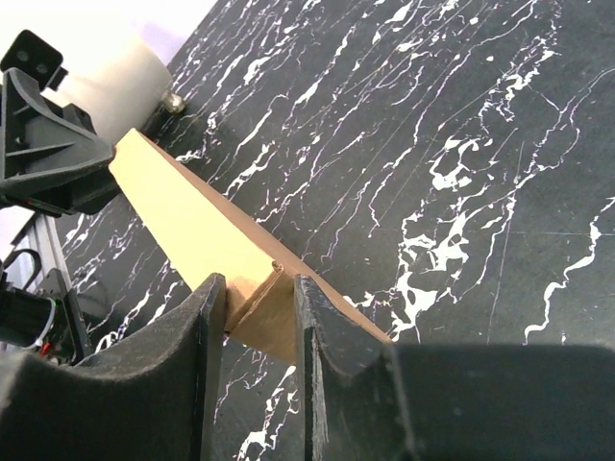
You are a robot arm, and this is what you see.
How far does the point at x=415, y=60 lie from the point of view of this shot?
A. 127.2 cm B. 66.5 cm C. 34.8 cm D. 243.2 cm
C
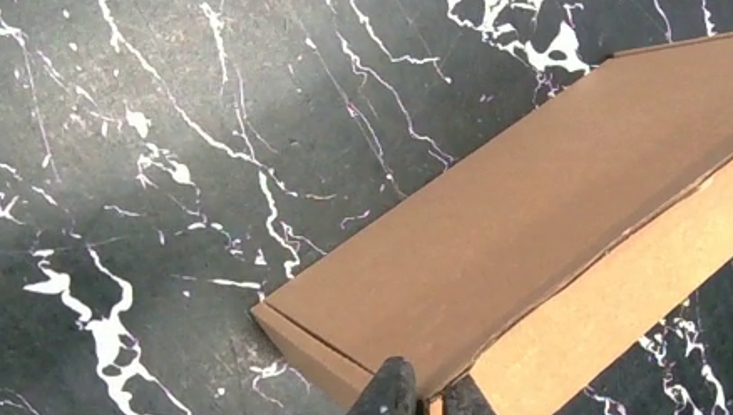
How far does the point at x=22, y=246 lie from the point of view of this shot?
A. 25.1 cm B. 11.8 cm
A
